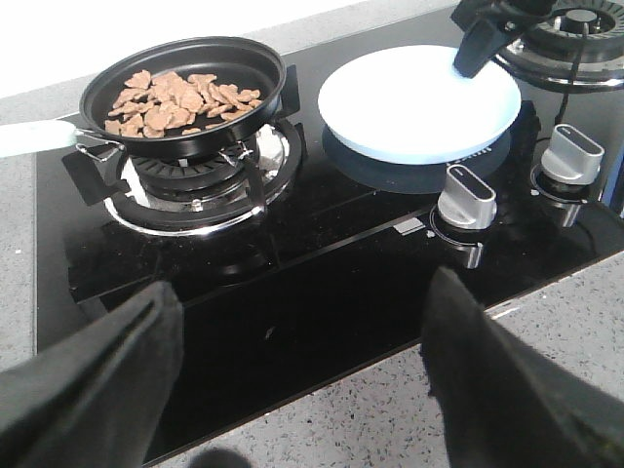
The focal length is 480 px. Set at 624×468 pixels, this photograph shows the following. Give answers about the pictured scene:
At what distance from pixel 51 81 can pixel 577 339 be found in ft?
2.06

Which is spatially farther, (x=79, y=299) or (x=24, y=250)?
(x=24, y=250)

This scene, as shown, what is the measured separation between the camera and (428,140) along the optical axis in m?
0.43

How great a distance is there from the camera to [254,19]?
0.66 m

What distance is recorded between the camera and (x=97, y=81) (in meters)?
0.40

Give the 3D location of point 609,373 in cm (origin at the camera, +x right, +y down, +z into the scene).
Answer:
(16.9, 9.2, 27.4)

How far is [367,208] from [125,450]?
1.025ft

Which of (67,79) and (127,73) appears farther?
(67,79)

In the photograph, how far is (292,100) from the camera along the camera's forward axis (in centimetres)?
46.7

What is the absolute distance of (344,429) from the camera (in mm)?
268

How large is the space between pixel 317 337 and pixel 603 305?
7.15 inches

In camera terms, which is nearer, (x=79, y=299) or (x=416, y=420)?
(x=416, y=420)

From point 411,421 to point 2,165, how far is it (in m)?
0.46

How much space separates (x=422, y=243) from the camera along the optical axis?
35.3 cm

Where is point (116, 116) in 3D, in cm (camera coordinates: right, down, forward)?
(-16.4, -8.0, 40.2)

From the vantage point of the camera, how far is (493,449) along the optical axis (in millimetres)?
81

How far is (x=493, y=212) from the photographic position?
13.39 inches

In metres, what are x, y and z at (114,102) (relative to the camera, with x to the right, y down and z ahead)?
(-0.170, -0.094, 0.413)

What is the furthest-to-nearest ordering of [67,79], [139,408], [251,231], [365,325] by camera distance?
1. [67,79]
2. [251,231]
3. [365,325]
4. [139,408]

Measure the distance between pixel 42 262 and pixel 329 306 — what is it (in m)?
0.23

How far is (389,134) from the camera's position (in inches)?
17.38

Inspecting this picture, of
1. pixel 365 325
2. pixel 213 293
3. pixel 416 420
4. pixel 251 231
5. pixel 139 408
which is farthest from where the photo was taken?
pixel 251 231

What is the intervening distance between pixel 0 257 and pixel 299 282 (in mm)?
251
